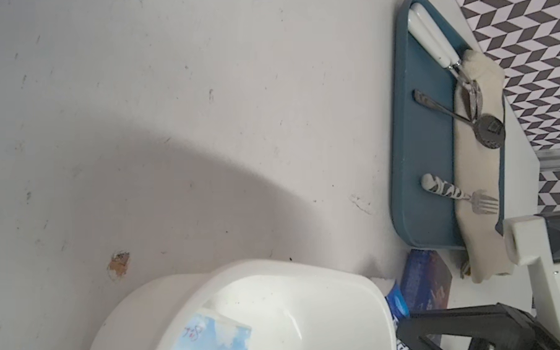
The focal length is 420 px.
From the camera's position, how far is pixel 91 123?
171 mm

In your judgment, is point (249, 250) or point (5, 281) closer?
point (5, 281)

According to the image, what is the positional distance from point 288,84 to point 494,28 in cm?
43.2

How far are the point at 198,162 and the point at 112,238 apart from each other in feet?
0.190

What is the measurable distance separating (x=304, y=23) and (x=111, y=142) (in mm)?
167

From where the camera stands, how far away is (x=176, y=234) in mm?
201

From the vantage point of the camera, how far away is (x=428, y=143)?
42.6 centimetres

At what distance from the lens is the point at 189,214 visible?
0.208 metres

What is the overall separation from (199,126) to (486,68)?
39.4 cm

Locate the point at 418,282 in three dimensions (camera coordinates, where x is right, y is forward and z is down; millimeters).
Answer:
(122, 374, 90)

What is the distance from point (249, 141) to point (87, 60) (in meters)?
0.100

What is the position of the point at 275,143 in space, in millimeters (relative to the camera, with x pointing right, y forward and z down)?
(-3, 262, -18)

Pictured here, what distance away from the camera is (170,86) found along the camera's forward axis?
7.96 inches

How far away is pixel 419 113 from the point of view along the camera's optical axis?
412 mm

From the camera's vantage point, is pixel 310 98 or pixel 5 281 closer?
pixel 5 281

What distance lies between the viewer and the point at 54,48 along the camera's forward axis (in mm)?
161

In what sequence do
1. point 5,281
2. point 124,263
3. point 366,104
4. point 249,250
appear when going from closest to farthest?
point 5,281, point 124,263, point 249,250, point 366,104

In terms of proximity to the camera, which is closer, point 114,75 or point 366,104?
point 114,75

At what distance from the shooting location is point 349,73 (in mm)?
332

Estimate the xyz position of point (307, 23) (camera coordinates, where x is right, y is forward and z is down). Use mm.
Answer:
(18, 292, -97)

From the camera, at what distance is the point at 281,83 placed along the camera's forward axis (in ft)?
0.881

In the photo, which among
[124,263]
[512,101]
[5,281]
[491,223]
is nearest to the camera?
[5,281]

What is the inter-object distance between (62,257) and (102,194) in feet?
0.095
